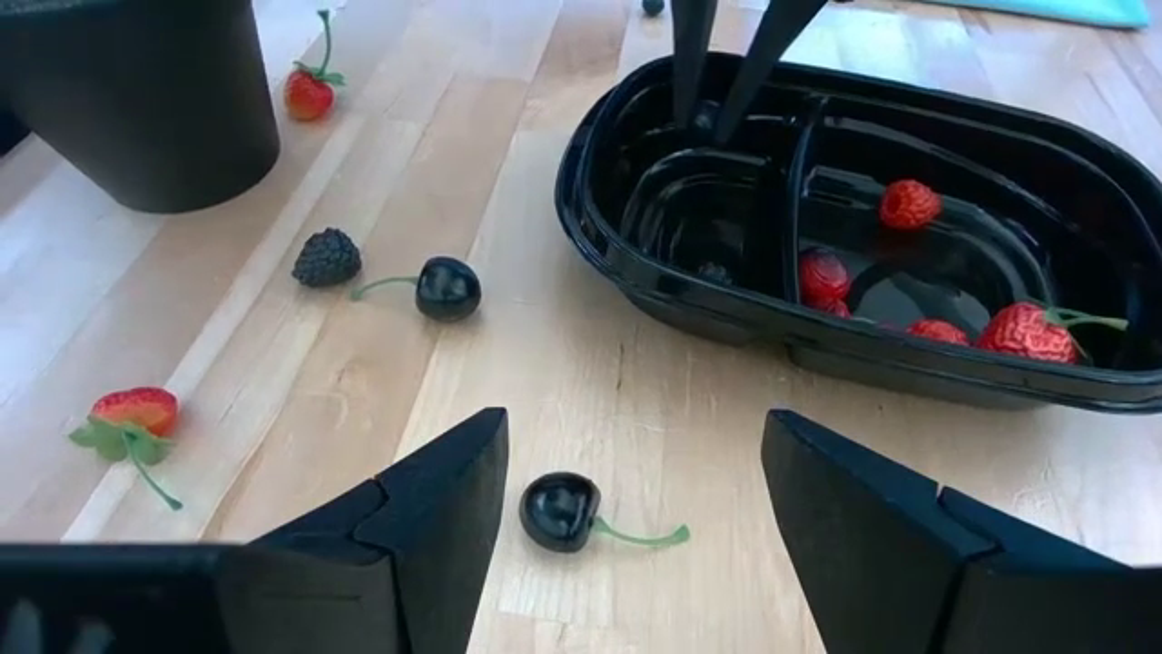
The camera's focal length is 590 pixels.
With 12 o'clock as straight ahead, which is closer to the direction of the blackberry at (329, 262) for a viewer in front of the camera looking back at it: 9 o'clock or 3 o'clock? Answer: 3 o'clock
If the two vertical halves of the frame changed places, would the blackberry be found to the left of the centre line? Answer: no
